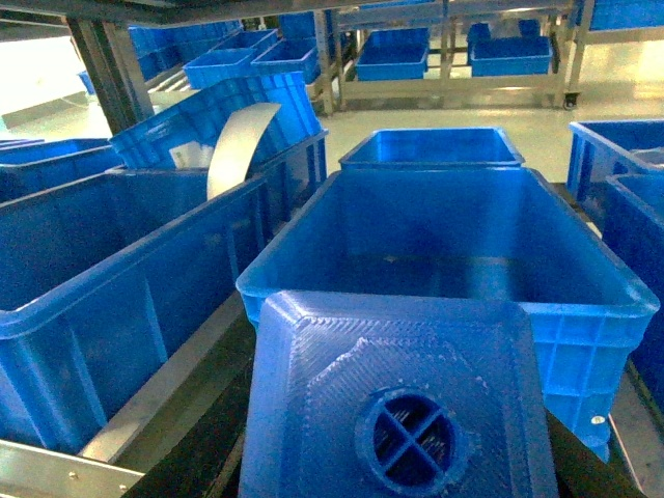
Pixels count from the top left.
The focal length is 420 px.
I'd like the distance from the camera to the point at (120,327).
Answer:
0.439 m
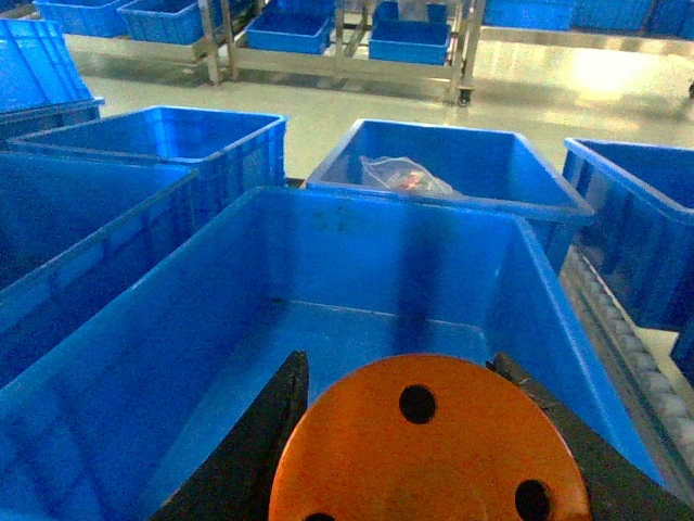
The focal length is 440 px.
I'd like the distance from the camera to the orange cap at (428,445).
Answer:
0.061 m
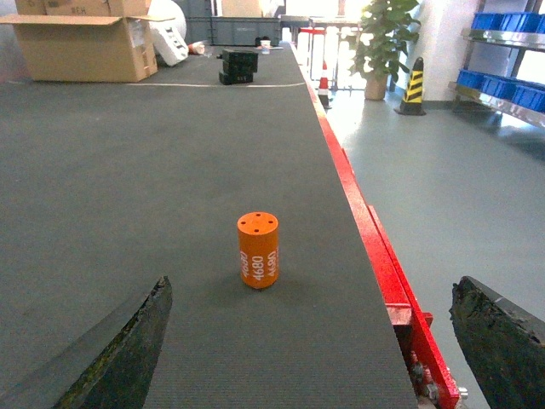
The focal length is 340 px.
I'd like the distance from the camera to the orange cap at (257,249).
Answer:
0.361 m
